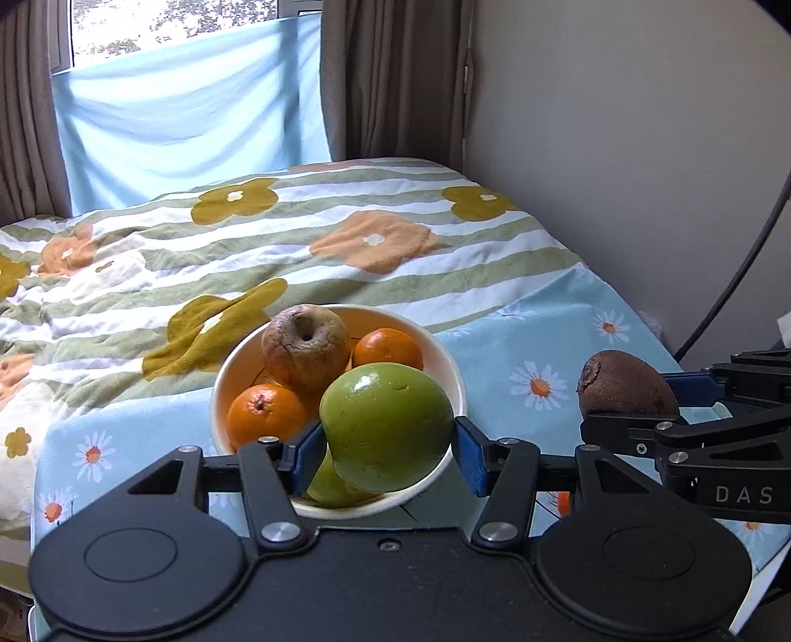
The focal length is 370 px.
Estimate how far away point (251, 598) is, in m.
0.044
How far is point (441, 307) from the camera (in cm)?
67.4
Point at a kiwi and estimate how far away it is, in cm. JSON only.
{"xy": [616, 382], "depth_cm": 14.5}
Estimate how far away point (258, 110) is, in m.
1.175
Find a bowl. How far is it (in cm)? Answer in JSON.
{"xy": [242, 366], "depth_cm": 29.8}
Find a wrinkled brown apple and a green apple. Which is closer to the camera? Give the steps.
Wrinkled brown apple: pixel (306, 344), depth ≈ 27.1 cm
Green apple: pixel (385, 418), depth ≈ 12.3 cm
Comparison: 12.3 < 27.1
Closer: green apple
